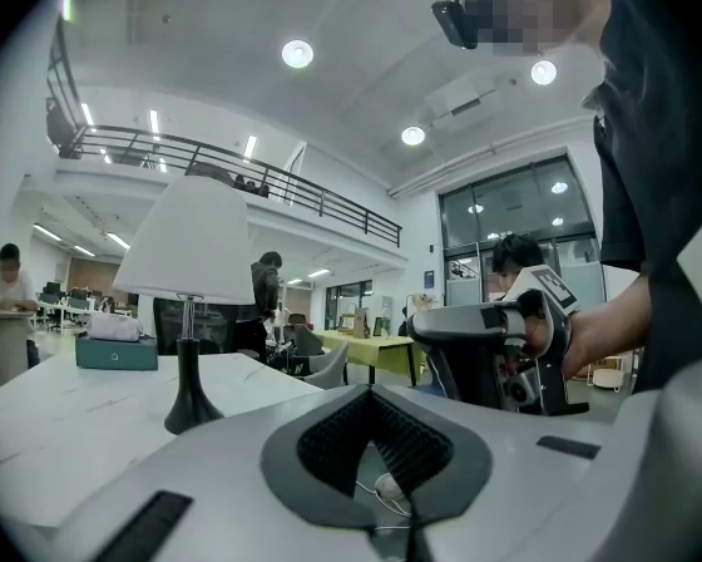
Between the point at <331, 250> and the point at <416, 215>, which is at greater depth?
the point at <416, 215>
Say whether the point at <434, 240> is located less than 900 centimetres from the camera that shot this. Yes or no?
yes
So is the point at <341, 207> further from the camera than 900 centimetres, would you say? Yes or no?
no
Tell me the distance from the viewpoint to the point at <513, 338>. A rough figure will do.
approximately 13 centimetres
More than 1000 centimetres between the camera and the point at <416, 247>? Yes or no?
no
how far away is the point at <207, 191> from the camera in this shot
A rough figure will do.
approximately 22 centimetres
